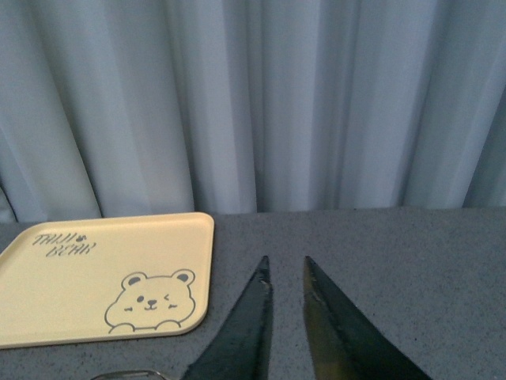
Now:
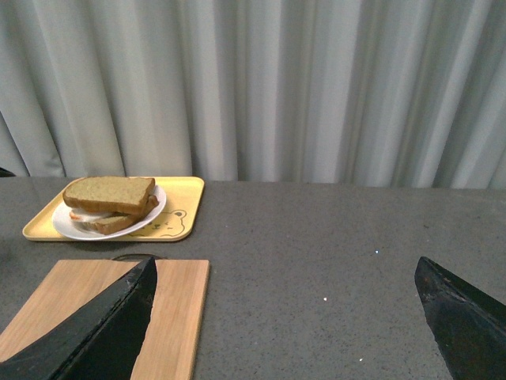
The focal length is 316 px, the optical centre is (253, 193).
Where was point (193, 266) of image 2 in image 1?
out of view
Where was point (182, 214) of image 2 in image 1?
[188, 277]
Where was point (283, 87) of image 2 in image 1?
[321, 79]
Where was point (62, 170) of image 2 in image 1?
[11, 213]
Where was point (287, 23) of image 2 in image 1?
out of view
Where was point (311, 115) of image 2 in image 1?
[359, 118]
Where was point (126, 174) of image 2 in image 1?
[102, 213]
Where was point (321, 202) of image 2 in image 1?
[384, 239]
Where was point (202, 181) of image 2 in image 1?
[212, 219]
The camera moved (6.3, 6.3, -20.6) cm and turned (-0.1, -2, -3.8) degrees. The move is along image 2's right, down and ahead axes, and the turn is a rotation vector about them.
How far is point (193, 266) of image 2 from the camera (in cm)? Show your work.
Match in image 1: out of view, so can't triangulate
Estimated depth ≈ 48.0 cm
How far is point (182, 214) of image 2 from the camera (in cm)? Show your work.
Match in image 1: (188, 277)
Lens distortion: small
Corrected for the turn = (188, 277) rotated by (0.1, 2, 3.8) degrees = (194, 272)
Shift in y = 272 - 214 = 58 px
Pixels from centre = 272 - 193 = 79 px
Depth = (focal length · move down - pixels from centre · move ahead) / shift = (316 · 6.3 - 79 · (-20.6)) / 58 = (1990.8 - (-1627.4)) / 58 = 3618.2 / 58 = 62.4 cm
